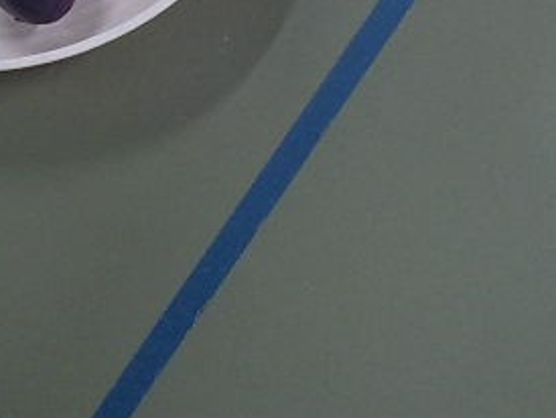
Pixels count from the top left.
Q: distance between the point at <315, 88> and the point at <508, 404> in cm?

~11.8 centimeters

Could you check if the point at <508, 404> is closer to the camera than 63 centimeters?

yep

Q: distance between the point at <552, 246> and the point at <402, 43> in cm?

~8.2 centimeters

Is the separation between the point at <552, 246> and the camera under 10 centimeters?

nope

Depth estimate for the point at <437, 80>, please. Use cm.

~31.1 centimeters

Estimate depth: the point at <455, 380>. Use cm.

~30.6 centimeters

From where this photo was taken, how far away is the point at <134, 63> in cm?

~30.3 centimeters

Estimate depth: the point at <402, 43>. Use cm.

~31.0 centimeters

